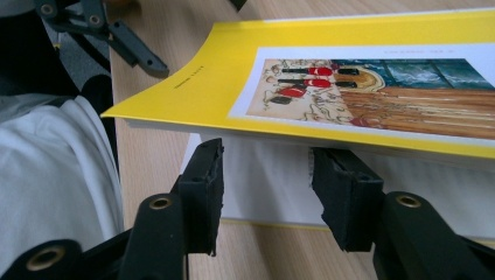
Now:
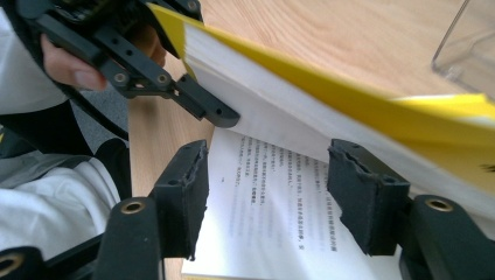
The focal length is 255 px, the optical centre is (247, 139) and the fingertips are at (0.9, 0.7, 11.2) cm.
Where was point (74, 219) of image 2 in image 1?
[54, 156]
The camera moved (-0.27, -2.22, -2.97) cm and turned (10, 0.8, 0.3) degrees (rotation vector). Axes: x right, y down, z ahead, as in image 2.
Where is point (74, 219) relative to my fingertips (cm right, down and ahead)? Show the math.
In image 1: (54, 156)
Lens distortion: small
Without the rotation = (54, 156) rotated by (-10, -0.8, -0.3) degrees = (43, 203)
Parallax in x = 43 - 74 = -31 px
Pixels from centre = 43 - 247 = -204 px
Depth = (focal length · move right - pixels from centre · move ahead) / parallax = (255 · (-0.27) - (-204) · (-2.97)) / (-31) = (-68.85 - 605.88) / (-31) = -674.73 / (-31) = 21.8 cm
Right of the camera ≈ -15.0 cm
Down from the camera ≈ 6.9 cm
Offset = (right, down, depth) - fingertips = (-15.0, 6.9, 21.8) - (0.9, 0.7, 11.2) = (-15.9, 6.2, 10.6) cm
Between the fingers? no
